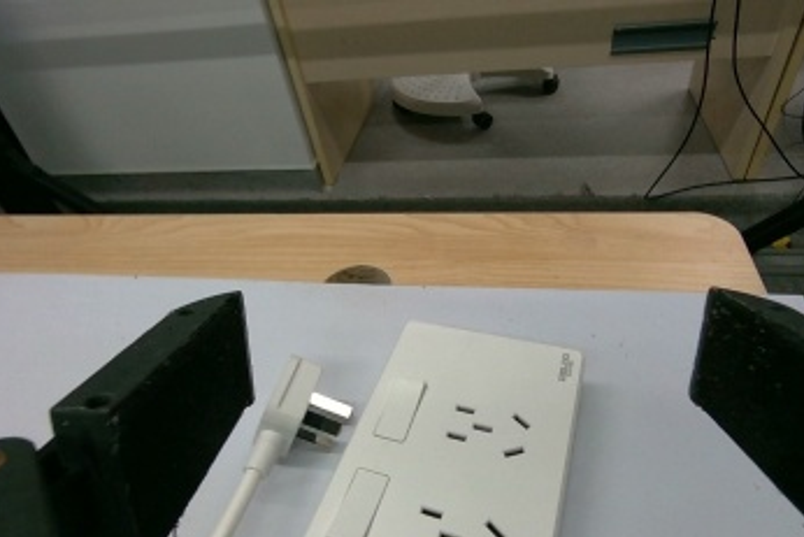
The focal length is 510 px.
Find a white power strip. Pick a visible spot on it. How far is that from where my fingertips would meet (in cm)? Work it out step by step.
Where the fingertips would meet: pixel (466, 308), depth ≈ 11.2 cm
White power strip: pixel (447, 489), depth ≈ 18.8 cm
Ahead = object depth − fingertip depth = 18.8 − 11.2 = 7.6 cm
Right of the fingertips ≈ -0.1 cm
Down from the fingertips ≈ 7.2 cm
Total distance = √(ahead² + right² + down²) = √(7.6² + (-0.1)² + 7.2²) = 10.5 cm
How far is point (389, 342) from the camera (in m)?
0.277
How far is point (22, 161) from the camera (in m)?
1.259
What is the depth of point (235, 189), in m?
1.600
